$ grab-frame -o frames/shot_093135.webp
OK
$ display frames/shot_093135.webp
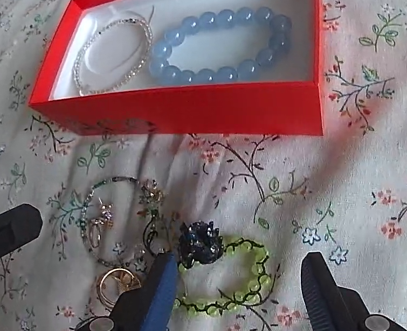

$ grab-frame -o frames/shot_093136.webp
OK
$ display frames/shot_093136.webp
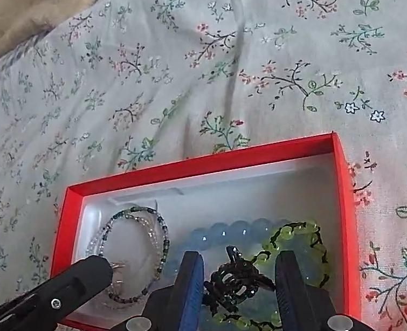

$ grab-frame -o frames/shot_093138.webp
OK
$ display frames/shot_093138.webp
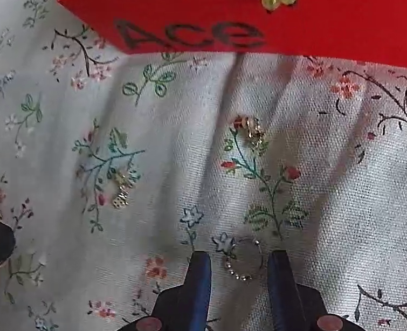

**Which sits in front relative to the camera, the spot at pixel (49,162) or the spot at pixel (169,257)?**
spot at pixel (169,257)

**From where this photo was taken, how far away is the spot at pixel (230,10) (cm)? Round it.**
11

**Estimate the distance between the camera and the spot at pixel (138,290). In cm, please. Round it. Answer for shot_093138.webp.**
14

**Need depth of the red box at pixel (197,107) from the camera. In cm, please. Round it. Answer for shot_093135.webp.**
17

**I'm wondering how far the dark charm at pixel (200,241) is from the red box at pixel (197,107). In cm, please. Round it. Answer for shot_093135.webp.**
7

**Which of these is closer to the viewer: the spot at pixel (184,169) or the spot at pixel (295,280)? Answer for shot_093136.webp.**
spot at pixel (295,280)

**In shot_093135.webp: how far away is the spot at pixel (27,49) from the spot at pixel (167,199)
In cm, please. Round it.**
25

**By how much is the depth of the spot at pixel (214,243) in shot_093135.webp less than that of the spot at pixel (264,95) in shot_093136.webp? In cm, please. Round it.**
8

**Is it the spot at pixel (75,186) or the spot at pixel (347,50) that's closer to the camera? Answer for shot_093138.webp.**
spot at pixel (347,50)

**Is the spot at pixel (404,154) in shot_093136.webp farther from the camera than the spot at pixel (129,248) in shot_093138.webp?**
yes

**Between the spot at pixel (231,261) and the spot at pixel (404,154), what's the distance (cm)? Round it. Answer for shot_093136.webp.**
12

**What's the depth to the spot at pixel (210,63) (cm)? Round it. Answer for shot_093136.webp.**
32

